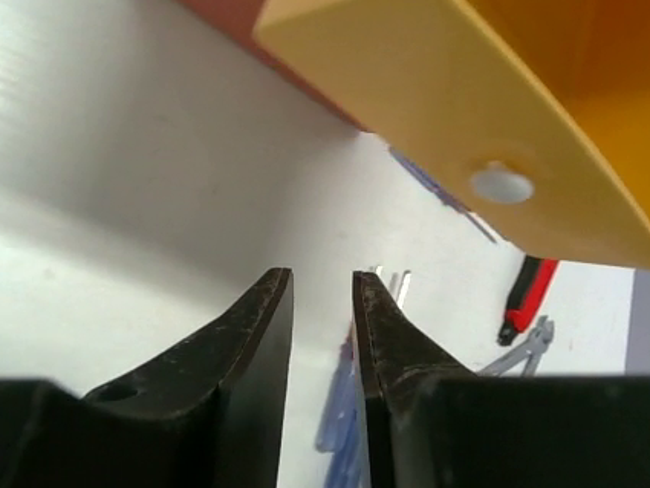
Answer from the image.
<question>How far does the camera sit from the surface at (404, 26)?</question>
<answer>approx. 14.2 cm</answer>
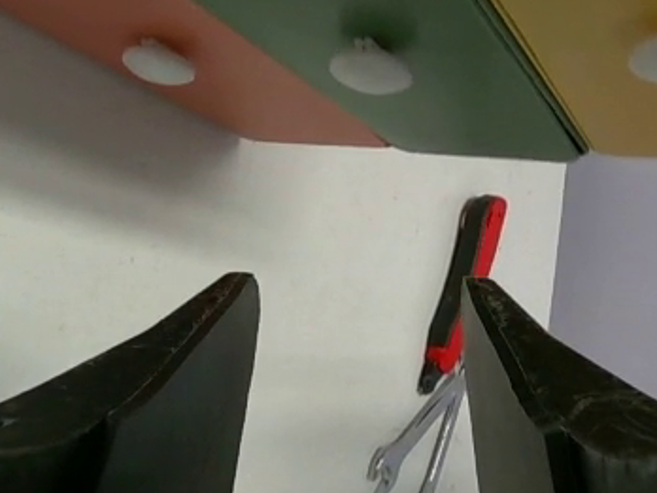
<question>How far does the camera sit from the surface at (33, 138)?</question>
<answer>approx. 23.6 cm</answer>
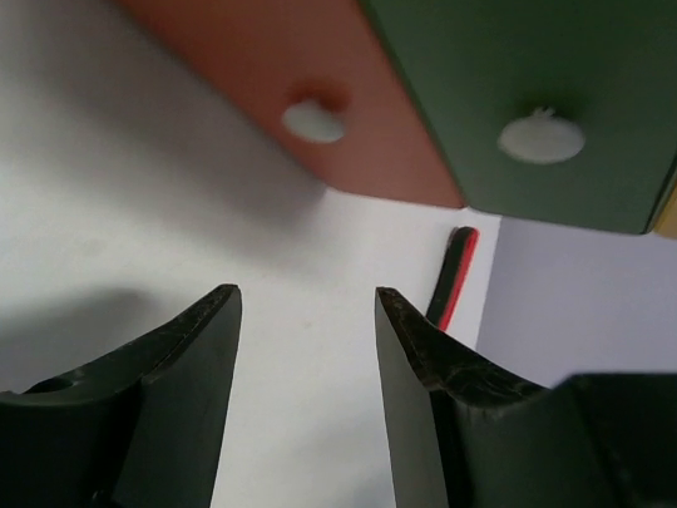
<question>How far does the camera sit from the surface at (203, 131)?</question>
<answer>approx. 17.8 cm</answer>
